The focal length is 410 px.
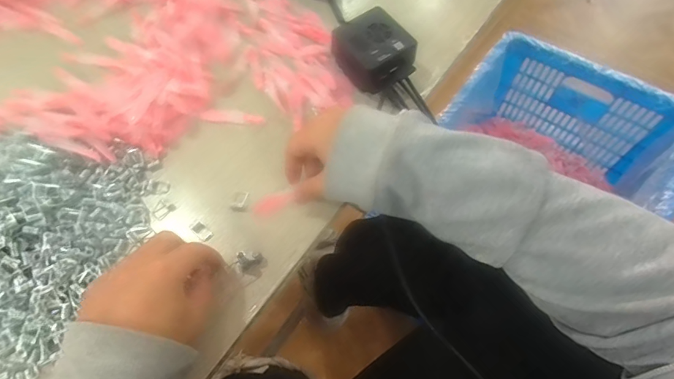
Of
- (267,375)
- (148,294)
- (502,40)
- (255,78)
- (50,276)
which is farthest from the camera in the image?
(502,40)

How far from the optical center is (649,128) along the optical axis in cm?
105.2

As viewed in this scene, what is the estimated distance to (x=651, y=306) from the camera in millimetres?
287

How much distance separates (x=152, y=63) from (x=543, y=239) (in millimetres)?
480

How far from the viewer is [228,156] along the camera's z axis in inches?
18.74

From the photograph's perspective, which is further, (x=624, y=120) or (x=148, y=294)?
(x=624, y=120)

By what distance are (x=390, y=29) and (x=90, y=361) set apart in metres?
0.433

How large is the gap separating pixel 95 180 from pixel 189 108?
0.428 ft

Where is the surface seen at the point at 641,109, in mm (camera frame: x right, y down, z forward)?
(753, -197, 1024)

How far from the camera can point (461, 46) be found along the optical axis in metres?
0.530

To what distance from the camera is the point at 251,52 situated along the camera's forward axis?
0.538 metres

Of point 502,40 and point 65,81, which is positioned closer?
point 65,81

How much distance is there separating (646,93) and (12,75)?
1.260 meters

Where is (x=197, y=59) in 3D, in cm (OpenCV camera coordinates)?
(-18.0, -16.8, 52.8)

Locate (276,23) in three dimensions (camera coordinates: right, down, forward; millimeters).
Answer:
(-84, -227, 562)

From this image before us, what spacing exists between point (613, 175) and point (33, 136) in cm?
136.1

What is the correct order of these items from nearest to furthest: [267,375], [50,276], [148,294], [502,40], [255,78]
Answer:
[148,294] < [50,276] < [255,78] < [267,375] < [502,40]

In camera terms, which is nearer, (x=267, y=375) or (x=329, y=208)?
(x=329, y=208)

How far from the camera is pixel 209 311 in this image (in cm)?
37.8

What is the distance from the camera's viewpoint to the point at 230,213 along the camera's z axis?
44.1cm

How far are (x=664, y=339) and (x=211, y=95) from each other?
0.491 meters

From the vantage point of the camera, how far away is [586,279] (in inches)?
12.04

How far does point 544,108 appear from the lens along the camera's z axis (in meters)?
1.187
